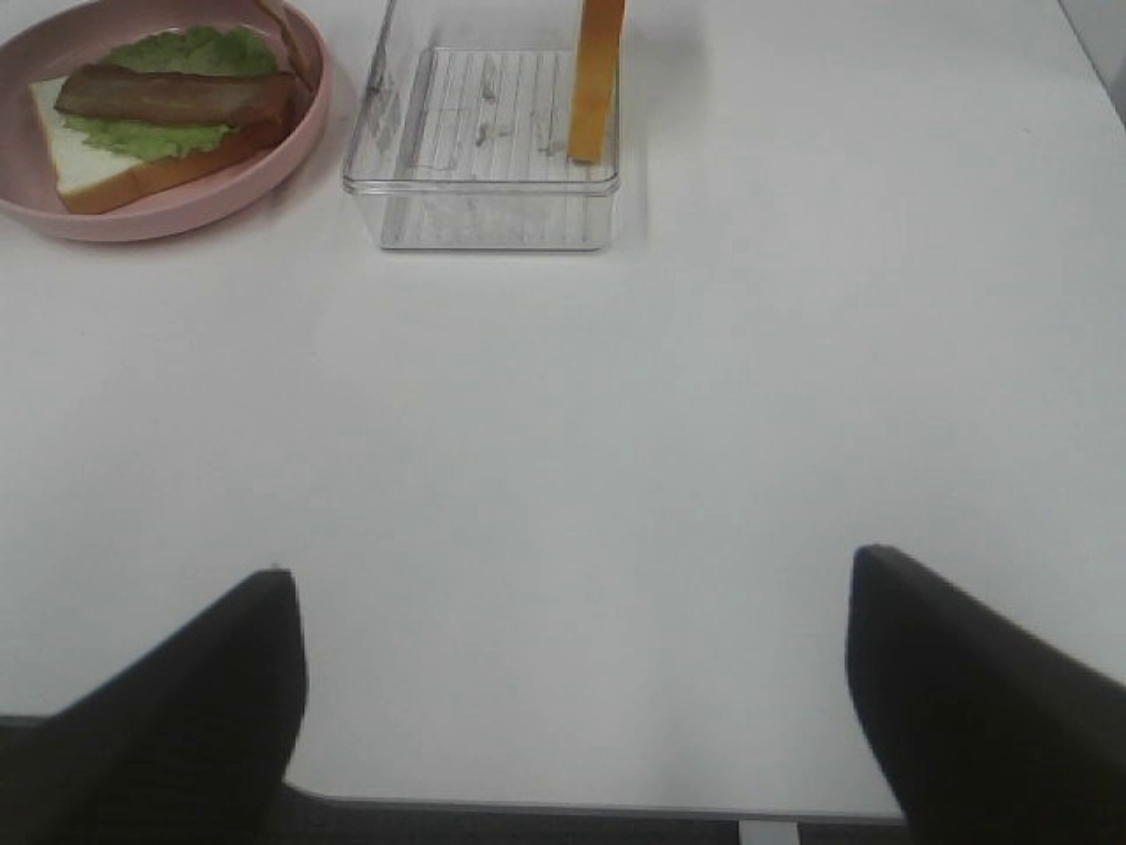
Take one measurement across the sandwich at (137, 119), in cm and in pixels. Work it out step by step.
Physical size: about 12.6 cm
Opposite edges: (49, 151), (277, 69)
Size in pixels = sqrt((277 - 49)^2 + (151 - 69)^2) = 242 px
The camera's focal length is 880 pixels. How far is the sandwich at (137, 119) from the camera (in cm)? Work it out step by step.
Distance from the camera = focal length * physical size / size in pixels = 880 * 12.6 / 242 = 45.8 cm
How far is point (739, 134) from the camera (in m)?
0.492
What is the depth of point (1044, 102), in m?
0.500
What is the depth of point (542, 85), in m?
0.525
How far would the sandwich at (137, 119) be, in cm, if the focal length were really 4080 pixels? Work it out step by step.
Distance from the camera = focal length * physical size / size in pixels = 4080 * 12.6 / 242 = 212.4 cm
